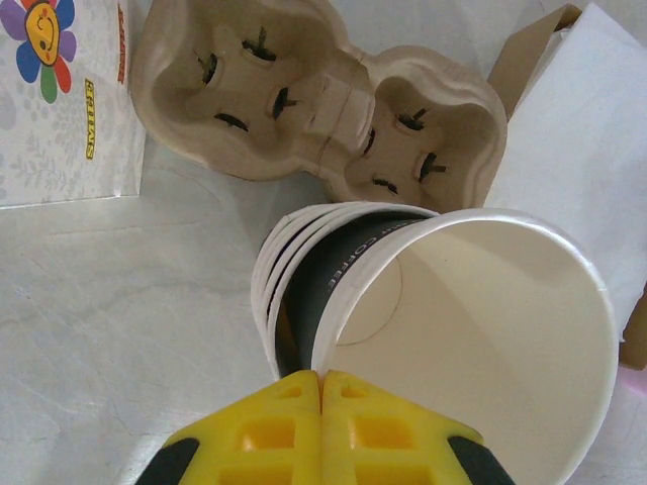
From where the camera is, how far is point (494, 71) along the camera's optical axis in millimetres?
320

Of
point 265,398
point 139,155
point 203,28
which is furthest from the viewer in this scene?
point 139,155

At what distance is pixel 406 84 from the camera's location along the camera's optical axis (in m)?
0.240

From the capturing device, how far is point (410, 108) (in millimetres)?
258

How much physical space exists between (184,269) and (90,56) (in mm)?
166

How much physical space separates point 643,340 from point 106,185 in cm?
42.3

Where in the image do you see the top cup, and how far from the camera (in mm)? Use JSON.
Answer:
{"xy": [475, 334], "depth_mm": 150}

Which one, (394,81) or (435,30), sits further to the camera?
(435,30)

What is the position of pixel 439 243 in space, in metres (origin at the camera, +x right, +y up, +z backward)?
(0.047, 0.000, -0.153)

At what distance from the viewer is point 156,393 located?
0.993 ft

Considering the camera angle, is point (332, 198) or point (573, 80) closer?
point (332, 198)

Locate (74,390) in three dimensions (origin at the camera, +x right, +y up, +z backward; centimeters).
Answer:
(-17.9, -10.8, -29.0)

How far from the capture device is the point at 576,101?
0.289 metres

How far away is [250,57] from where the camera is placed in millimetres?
246

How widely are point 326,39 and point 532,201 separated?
7.57 inches

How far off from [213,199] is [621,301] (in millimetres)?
351

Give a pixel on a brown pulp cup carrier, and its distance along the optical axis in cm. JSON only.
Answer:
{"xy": [324, 101], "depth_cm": 22.0}

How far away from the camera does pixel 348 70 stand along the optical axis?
22.4cm

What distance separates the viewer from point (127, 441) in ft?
0.993
